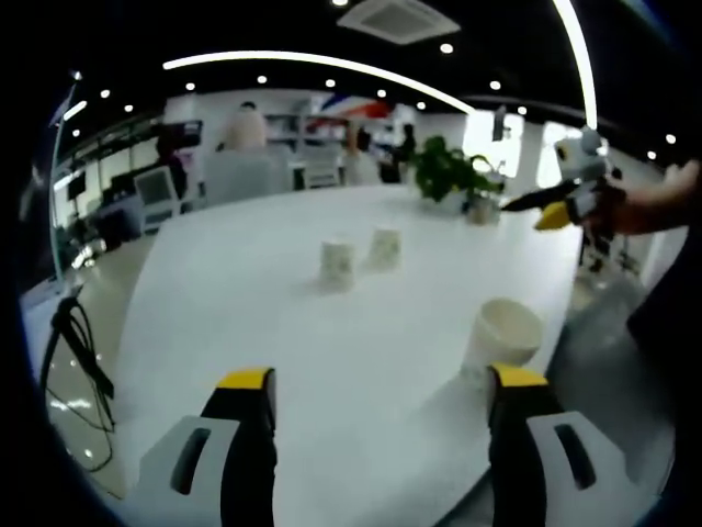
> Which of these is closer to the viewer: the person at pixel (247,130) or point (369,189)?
point (369,189)
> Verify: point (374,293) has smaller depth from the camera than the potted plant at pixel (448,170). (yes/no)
yes
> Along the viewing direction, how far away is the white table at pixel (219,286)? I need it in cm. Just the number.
36.8
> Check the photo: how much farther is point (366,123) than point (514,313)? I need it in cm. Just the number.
475.2
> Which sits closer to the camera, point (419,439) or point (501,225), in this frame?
point (419,439)
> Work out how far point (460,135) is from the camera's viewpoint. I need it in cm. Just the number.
495.7
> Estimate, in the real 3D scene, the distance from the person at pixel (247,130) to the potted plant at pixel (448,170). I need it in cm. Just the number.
216.1
